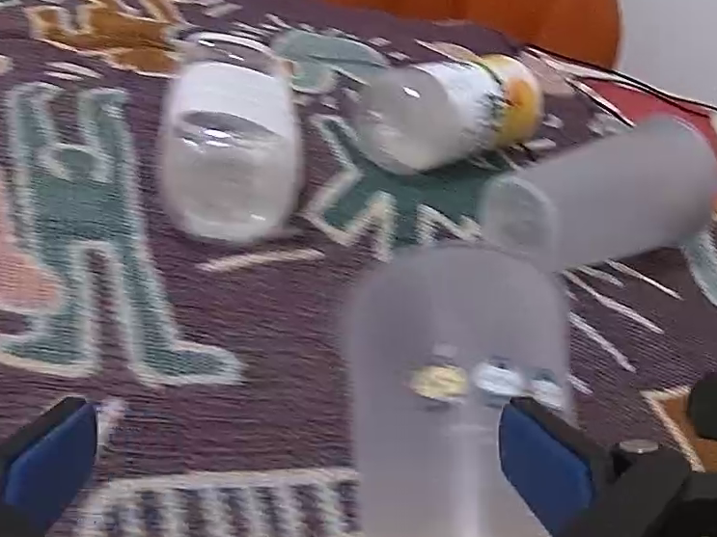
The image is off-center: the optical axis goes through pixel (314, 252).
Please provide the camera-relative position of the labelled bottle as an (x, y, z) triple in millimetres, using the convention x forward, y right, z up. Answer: (402, 87, 76)
